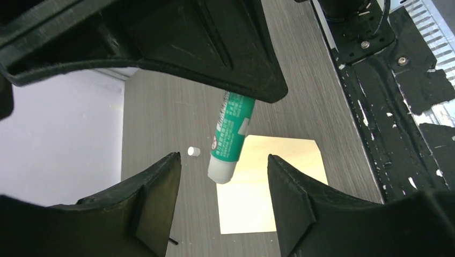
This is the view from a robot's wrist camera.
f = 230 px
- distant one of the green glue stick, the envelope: envelope
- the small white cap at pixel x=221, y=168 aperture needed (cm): 1.6
